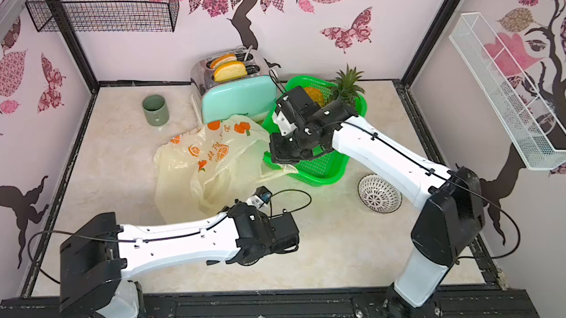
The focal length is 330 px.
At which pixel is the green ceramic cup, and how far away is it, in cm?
(154, 106), 108.0 cm
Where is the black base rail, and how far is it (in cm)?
(227, 316), 76.3 cm
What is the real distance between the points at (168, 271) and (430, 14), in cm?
110.9
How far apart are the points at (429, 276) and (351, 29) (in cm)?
79.1
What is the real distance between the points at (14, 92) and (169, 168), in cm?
44.7
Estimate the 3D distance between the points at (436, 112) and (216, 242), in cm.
96.5
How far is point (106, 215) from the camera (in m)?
0.450
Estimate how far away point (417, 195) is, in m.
0.483
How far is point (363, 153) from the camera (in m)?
0.553
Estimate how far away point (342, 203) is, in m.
0.933
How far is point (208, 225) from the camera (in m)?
0.502
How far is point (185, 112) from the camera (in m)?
1.148
